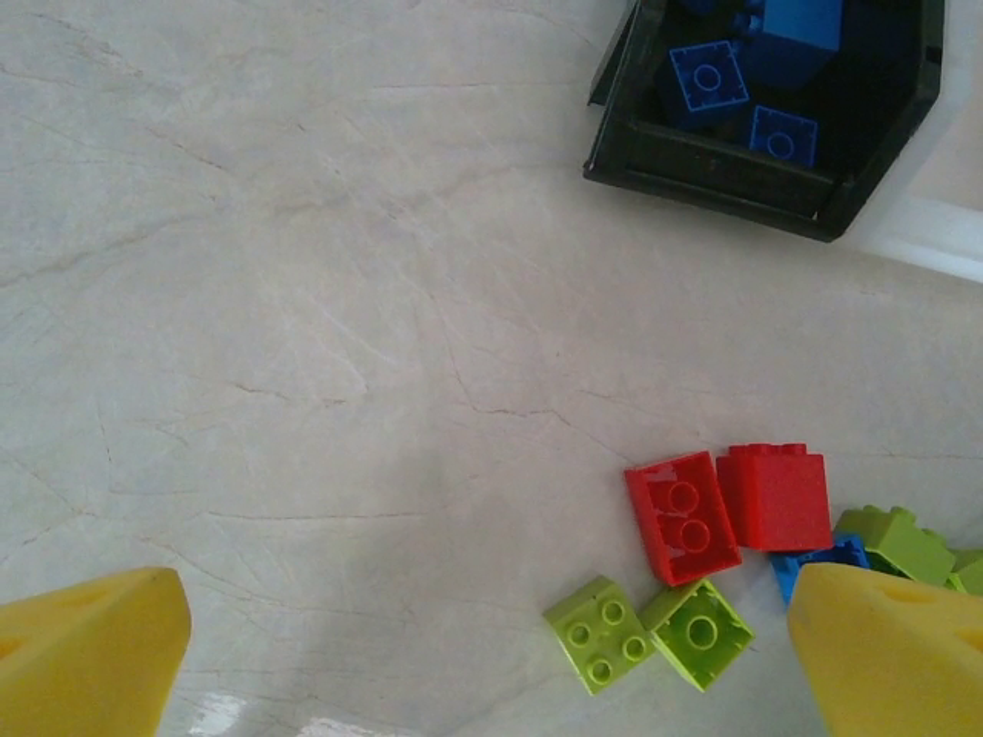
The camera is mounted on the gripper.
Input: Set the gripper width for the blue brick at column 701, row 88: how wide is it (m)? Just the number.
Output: 0.037
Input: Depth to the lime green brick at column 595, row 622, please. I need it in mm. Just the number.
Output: 238
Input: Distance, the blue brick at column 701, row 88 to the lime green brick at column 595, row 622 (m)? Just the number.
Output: 0.240
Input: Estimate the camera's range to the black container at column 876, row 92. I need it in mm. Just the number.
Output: 251
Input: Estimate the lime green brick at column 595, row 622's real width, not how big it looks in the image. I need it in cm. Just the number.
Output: 3.1
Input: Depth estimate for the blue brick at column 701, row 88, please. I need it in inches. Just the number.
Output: 10.9
